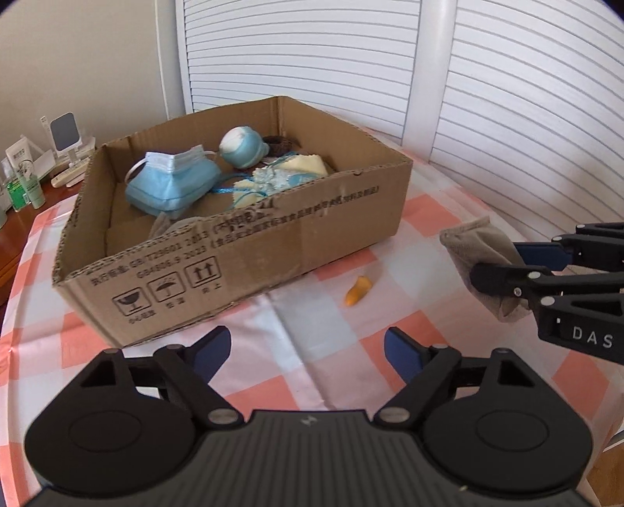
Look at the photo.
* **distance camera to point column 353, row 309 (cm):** 19.9
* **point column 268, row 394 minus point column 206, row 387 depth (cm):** 8.7
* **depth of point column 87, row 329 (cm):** 17.5
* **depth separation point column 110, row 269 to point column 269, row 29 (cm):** 33.8
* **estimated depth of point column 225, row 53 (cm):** 57.3
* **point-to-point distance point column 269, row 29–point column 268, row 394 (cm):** 64.0
